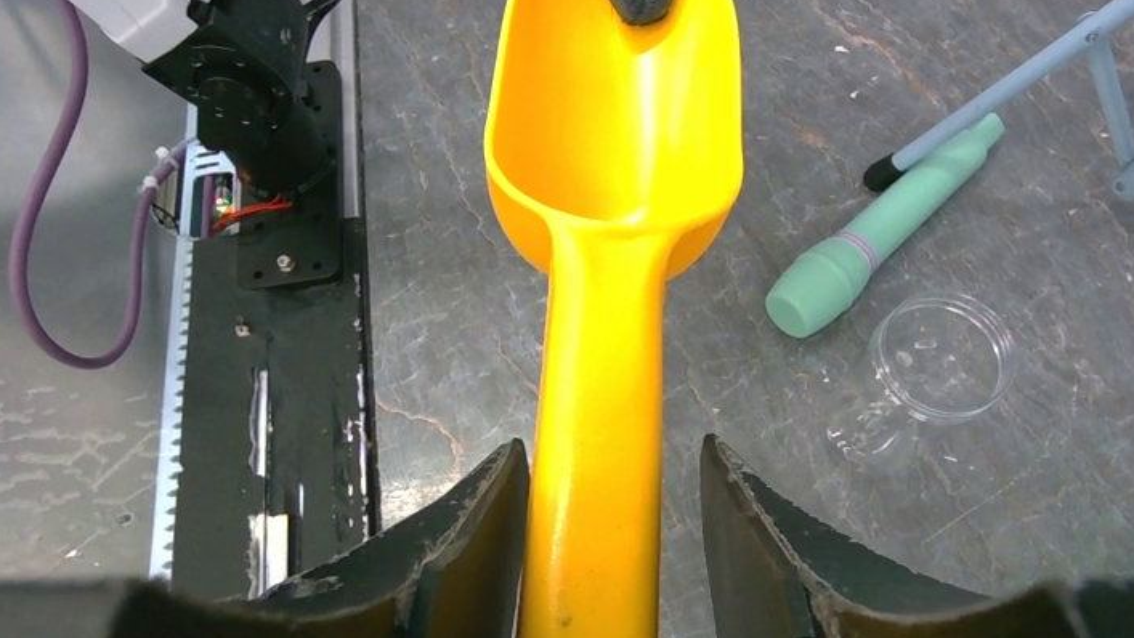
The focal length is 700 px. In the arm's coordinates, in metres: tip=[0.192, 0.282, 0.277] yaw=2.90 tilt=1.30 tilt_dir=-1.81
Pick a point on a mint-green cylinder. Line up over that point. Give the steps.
Mint-green cylinder: at (882, 231)
Spot straight below the gripper: (613, 455)
Gap right in the picture ~ 0.168 m
Gap up in the picture ~ 0.220 m
Picture right, in the arm's axes = (cos(yaw), sin(yaw)) = (cos(2.90), sin(2.90)) = (-0.971, 0.239)
Picture up, in the arm's axes = (-sin(yaw), cos(yaw)) = (-0.239, -0.971)
Move = gap right * picture right + gap up * picture up = 0.168 * (-0.971, 0.239) + 0.220 * (-0.239, -0.971) = (-0.216, -0.173) m
Goal = tip + move = (0.192, 0.282) + (-0.216, -0.173) = (-0.024, 0.109) m
Length of the move = sqrt((-0.216)**2 + (-0.173)**2) = 0.277 m
Lined up before moving (within 0.02 m)? 0.277 >= 0.02, so no
